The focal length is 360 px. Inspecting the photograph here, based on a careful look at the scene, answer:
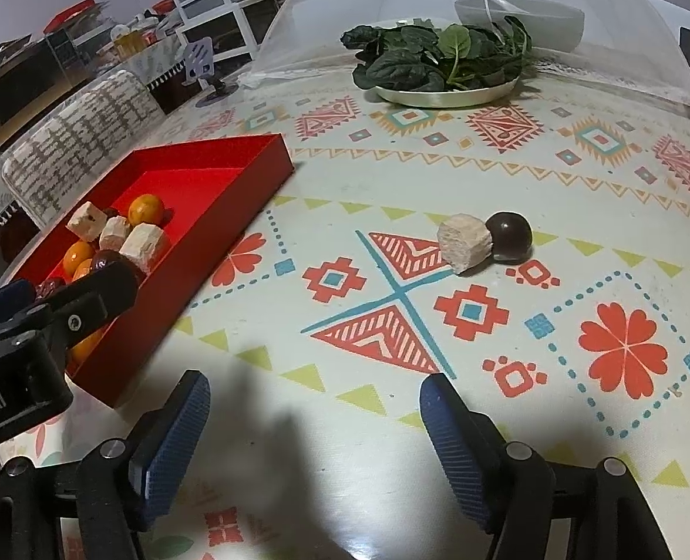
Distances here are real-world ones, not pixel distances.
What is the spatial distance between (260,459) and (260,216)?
17.6 centimetres

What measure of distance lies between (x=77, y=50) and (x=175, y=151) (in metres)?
1.314

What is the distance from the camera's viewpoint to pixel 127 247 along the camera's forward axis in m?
0.222

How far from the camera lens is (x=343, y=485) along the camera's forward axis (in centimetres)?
13.0

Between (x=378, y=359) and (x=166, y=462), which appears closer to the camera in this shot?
(x=166, y=462)

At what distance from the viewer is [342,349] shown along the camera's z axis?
0.173m

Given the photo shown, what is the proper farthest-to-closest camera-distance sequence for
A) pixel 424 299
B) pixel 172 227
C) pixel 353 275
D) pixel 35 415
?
pixel 172 227
pixel 353 275
pixel 424 299
pixel 35 415

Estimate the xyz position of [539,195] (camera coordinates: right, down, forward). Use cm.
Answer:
(13.2, -5.6, 21.2)

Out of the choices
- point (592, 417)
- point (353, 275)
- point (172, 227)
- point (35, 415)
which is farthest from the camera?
point (172, 227)

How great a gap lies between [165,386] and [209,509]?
0.078 m

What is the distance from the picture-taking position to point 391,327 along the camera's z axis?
0.575ft

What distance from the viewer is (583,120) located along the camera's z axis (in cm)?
26.4

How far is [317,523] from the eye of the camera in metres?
0.121

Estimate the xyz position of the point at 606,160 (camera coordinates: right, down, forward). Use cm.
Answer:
(21.3, -9.4, 22.2)

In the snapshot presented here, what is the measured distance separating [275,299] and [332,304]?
0.036 m

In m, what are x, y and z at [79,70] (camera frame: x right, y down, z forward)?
(-1.034, -0.849, 0.963)

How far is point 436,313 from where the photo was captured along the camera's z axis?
0.575 ft

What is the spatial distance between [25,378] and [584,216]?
271 millimetres

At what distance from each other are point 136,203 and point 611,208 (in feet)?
1.200

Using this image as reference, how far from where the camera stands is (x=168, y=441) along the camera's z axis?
0.248 ft

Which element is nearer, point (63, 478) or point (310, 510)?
point (63, 478)

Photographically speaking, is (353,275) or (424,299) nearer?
(424,299)

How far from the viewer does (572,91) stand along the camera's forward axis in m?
0.306
